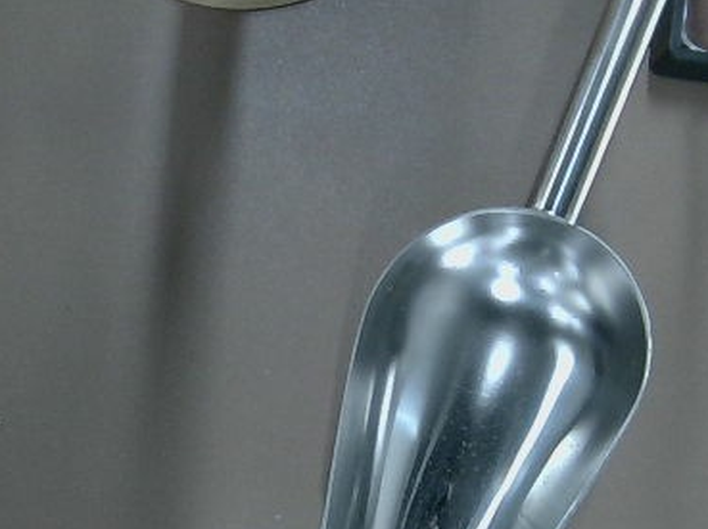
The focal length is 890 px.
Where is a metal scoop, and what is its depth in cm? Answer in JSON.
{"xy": [501, 361], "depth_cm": 30.7}
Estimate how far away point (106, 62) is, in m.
0.340
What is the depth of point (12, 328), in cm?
33.3
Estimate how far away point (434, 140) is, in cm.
34.4
